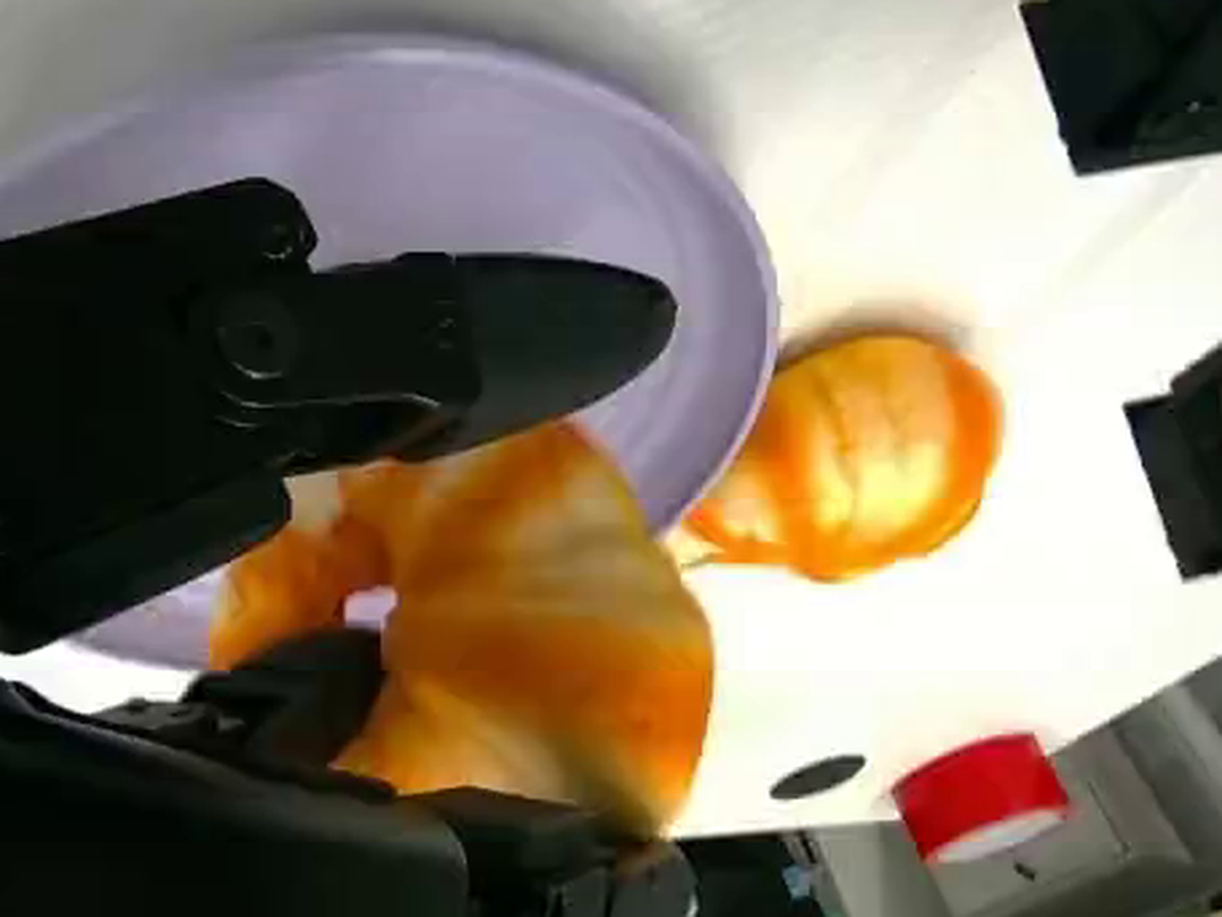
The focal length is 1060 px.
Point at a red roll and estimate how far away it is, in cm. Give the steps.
Location: (984, 795)
Opposite edges: (906, 833), (1055, 766)
Apparent span = √((1055 - 906)² + (833 - 766)²) = 163 px
Physical span ≈ 9.7 cm
Depth = focal length · physical span / apparent span = 1060 · 9.7 / 163 = 63.1 cm
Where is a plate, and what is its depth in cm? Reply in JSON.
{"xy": [438, 167], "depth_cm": 20.0}
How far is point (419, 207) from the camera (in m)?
0.208
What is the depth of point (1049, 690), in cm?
57.3
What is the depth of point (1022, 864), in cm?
180.9
